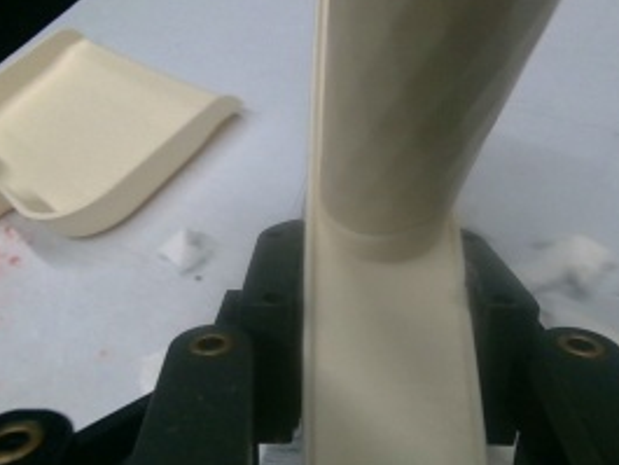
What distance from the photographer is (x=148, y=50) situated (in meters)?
0.316

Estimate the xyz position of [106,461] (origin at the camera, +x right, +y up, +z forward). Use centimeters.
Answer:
(-2.7, -3.0, 6.7)

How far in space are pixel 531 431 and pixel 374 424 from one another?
0.074ft

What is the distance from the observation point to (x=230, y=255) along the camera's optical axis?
0.197 meters

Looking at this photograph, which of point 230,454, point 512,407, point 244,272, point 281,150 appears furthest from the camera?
point 281,150

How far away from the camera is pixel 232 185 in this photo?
22.0 cm

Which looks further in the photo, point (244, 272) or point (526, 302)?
point (244, 272)

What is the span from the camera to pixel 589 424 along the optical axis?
0.185 ft

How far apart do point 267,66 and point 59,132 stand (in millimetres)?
124

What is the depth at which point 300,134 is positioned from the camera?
0.746 feet

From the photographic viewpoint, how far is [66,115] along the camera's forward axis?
0.976ft

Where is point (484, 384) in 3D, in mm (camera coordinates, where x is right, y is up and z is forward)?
(28, -24, 79)

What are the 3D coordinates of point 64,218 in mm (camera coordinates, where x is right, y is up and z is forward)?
(-101, 6, 212)

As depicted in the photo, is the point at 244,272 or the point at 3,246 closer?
the point at 244,272

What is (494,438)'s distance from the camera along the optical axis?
0.079 m

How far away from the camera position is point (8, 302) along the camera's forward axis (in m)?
0.219

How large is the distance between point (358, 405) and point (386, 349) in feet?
0.034

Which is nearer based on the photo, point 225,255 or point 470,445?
point 470,445

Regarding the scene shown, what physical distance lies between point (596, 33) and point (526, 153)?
2.85 inches

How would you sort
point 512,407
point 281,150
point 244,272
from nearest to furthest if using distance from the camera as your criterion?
1. point 512,407
2. point 244,272
3. point 281,150

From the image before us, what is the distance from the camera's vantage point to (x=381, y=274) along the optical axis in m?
0.090

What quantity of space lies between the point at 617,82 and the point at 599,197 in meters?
0.057
